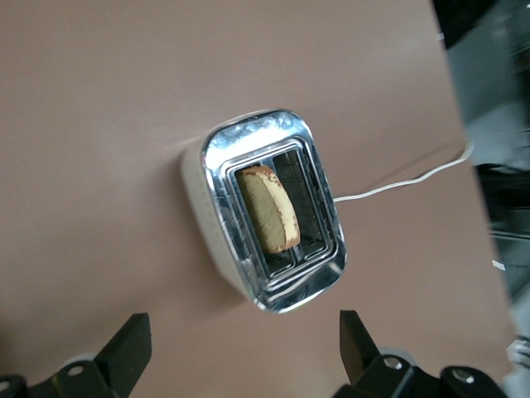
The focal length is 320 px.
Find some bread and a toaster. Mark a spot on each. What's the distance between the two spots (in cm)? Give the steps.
Bread: at (269, 207), depth: about 36.6 cm
Toaster: at (218, 221), depth: about 37.6 cm
Gap across the image: about 6.2 cm
Depth gap = 37.6 - 36.6 = 1.0 cm
Straight-line distance = sqrt(gap across the image^2 + depth gap^2) = sqrt(6.2^2 + 1.0^2) = 6.3 cm
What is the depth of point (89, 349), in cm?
47.8
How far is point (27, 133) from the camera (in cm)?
44.1
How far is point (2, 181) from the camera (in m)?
0.43
